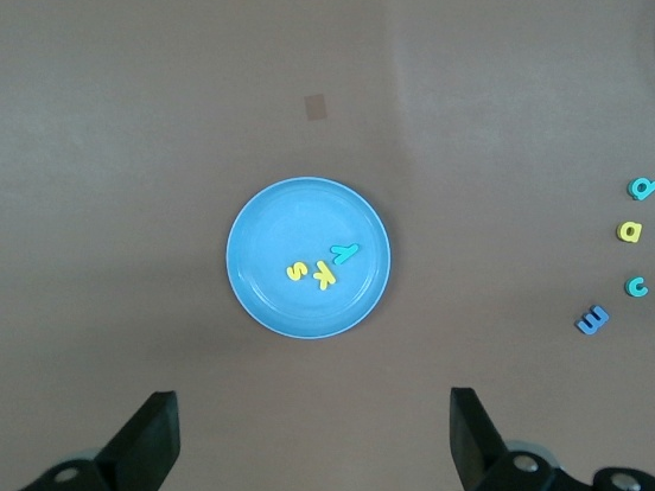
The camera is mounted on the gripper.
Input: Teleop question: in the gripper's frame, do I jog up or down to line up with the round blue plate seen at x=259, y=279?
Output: The gripper should go down.
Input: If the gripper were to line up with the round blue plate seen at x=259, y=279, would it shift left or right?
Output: Left.
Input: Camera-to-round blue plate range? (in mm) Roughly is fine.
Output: Roughly 574 millimeters from the viewpoint.
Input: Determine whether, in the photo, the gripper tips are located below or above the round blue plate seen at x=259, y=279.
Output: The gripper tips appear below the round blue plate seen at x=259, y=279 in the photo.
